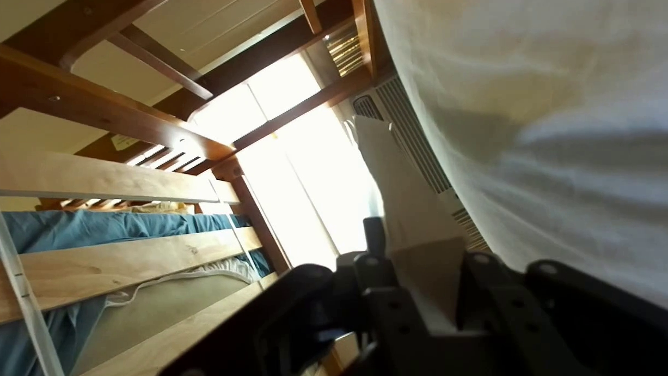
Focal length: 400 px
**Question:** How much extra distance from the camera does the spot at pixel (558, 94) have compared with the spot at pixel (275, 287)?
(A) 55 millimeters (B) 38 millimeters
**Answer:** (B)

**Question:** How much extra distance from the camera does the pillow at (572, 157) have compared with the spot at pixel (466, 352)?
(A) 71 millimeters (B) 15 millimeters (C) 32 millimeters (D) 154 millimeters
**Answer:** (A)

**Question:** How much extra distance from the camera does the spot at pixel (244, 113) have compared with the spot at pixel (518, 262)?
(A) 400 millimeters (B) 654 millimeters (C) 1071 millimeters
**Answer:** (C)

**Question:** How much extra distance from the camera does the spot at pixel (277, 204) have compared with the spot at pixel (115, 169)?
(A) 604 millimeters (B) 2882 millimeters (C) 1320 millimeters
**Answer:** (A)

**Question:** What's the distance between the pillow at (572, 157) and the spot at pixel (275, 287)?
(A) 39 millimeters (B) 86 millimeters (C) 128 millimeters (D) 58 millimeters
**Answer:** (C)

**Question:** How far is the spot at pixel (558, 94) from the spot at pixel (466, 352)?
(A) 459 millimeters (B) 223 millimeters (C) 946 millimeters (D) 108 millimeters
**Answer:** (D)

**Question:** The spot at pixel (518, 262) from the spot at pixel (244, 113), distance?
(A) 1663 millimeters (B) 1183 millimeters
**Answer:** (B)

